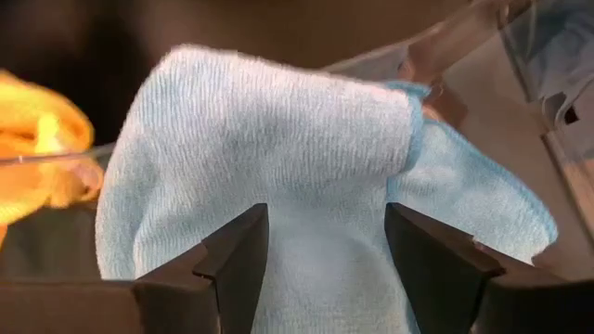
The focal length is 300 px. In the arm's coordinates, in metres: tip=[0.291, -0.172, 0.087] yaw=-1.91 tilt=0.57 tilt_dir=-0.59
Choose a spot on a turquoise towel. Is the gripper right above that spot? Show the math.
Turquoise towel: at (277, 159)
Where the gripper would land: (327, 222)
Offset right in the picture ≈ -0.019 m
Offset up in the picture ≈ 0.021 m
Picture right, in the arm's axes = (cos(yaw), sin(yaw)) = (cos(-1.91), sin(-1.91)) = (-0.333, -0.943)
Picture up, in the arm's axes = (-sin(yaw), cos(yaw)) = (0.943, -0.333)
Move = offset right * picture right + offset up * picture up = -0.019 * (-0.333, -0.943) + 0.021 * (0.943, -0.333) = (0.026, 0.011) m
Goal = tip + move = (0.291, -0.172) + (0.026, 0.011) = (0.317, -0.161) m
Length of the move = sqrt(0.026^2 + 0.011^2) = 0.028 m
Lined up (within 0.02 m)? 0.028 >= 0.02, so no
